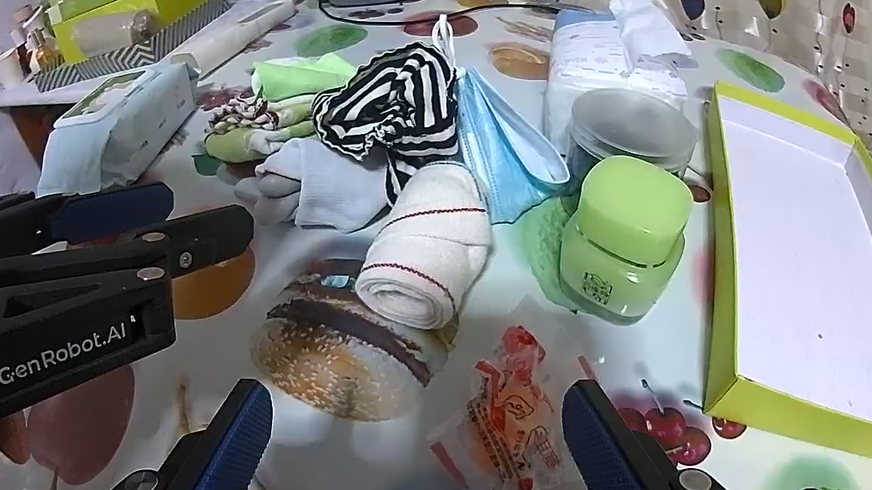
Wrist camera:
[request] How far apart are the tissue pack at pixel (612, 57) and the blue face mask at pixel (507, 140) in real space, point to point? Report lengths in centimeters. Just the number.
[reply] 9
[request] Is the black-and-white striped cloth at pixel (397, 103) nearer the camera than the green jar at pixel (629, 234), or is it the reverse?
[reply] green jar
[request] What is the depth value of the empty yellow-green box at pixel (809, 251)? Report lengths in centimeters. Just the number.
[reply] 22
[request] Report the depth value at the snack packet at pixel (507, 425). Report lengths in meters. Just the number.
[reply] 0.15
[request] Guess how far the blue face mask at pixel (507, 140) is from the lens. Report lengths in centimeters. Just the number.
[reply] 24
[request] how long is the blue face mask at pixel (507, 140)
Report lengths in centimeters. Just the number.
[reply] 8
